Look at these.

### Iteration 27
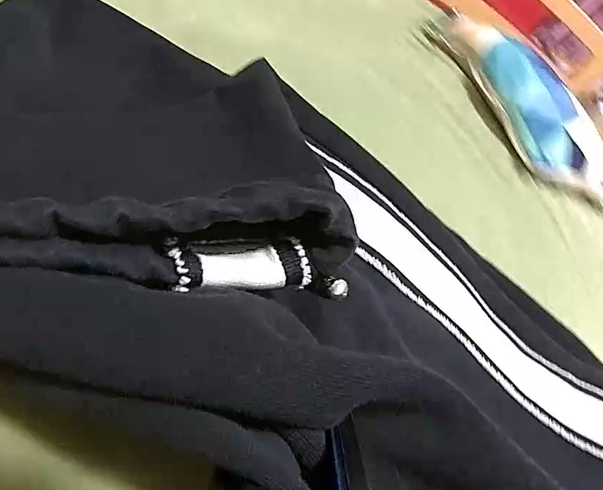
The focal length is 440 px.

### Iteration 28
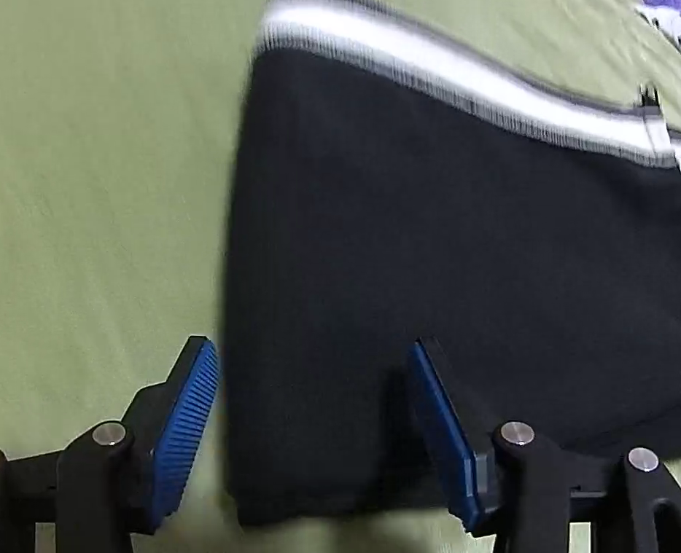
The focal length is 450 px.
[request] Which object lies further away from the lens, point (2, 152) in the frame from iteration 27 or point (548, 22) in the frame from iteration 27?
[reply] Point (548, 22) in the frame from iteration 27
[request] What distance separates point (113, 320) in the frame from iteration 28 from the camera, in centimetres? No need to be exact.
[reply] 14 centimeters
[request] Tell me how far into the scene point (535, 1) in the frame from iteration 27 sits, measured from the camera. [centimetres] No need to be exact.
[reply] 156 centimeters
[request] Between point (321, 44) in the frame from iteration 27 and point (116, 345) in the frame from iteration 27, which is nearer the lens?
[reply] Point (116, 345) in the frame from iteration 27
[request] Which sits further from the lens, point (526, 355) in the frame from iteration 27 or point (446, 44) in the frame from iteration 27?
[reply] Point (446, 44) in the frame from iteration 27
